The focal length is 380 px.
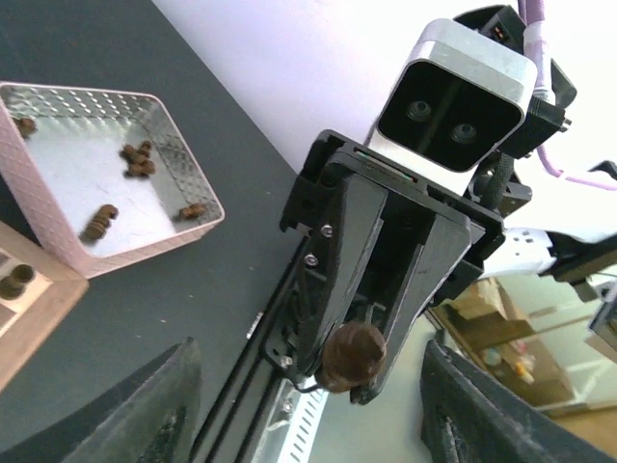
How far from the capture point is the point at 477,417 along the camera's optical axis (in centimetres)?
6.3

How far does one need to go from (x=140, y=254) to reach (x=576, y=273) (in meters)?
0.471

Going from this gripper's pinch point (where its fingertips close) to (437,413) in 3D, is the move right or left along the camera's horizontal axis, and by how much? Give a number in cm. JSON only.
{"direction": "right", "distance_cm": 2.7}

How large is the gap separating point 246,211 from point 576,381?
3414 millimetres

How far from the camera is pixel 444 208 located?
166 mm

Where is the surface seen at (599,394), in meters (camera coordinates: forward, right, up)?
(2.904, 2.244, -1.248)

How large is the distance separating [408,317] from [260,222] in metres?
0.444

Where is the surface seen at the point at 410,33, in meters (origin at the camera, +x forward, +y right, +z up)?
(0.585, 0.156, 0.314)

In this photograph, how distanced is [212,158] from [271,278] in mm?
193

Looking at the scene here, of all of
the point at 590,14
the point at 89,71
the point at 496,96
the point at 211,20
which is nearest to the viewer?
the point at 496,96

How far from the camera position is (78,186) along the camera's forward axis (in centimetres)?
37.1

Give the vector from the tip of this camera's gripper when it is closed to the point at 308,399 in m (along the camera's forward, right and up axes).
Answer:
(0.373, -0.003, -0.173)

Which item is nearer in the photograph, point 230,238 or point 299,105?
point 230,238

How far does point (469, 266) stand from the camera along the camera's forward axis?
0.589 feet

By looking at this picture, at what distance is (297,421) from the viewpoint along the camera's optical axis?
441mm

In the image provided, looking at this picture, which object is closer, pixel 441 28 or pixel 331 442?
pixel 441 28

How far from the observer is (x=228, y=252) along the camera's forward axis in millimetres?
486

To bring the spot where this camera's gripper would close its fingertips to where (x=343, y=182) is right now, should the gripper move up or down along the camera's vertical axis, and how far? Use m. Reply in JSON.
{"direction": "up", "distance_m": 0.055}

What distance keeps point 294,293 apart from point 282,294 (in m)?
0.018

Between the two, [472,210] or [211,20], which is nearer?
[472,210]

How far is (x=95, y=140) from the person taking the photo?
0.409 meters

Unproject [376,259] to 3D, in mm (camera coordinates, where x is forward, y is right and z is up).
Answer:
(194, 34, -13)

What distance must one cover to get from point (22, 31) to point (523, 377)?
362.8 cm

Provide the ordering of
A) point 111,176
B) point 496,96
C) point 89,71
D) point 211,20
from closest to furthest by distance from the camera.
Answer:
1. point 496,96
2. point 111,176
3. point 89,71
4. point 211,20

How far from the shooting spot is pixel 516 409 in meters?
0.060

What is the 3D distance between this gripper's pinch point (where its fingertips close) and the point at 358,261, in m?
0.054

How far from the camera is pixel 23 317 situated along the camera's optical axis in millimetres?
268
